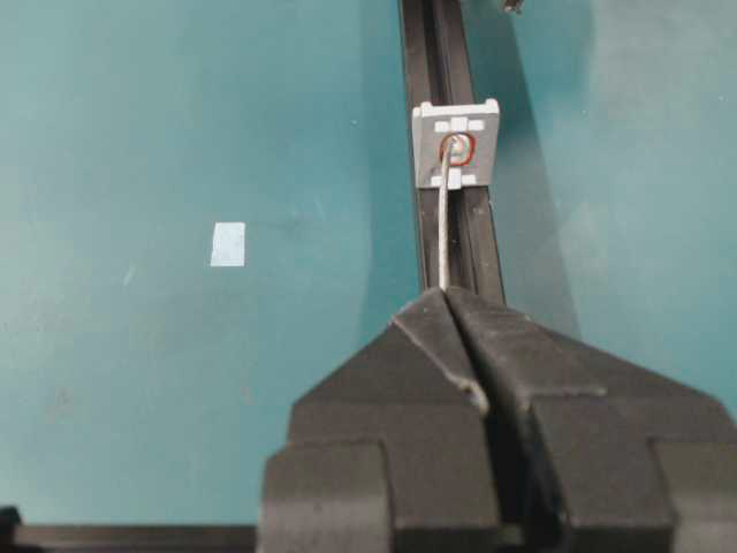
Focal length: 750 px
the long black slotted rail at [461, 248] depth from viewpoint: 19.6 cm
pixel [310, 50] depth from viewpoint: 29.4 cm
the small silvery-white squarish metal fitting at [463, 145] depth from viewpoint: 18.9 cm
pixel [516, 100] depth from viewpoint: 27.4 cm
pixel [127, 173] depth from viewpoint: 26.1 cm
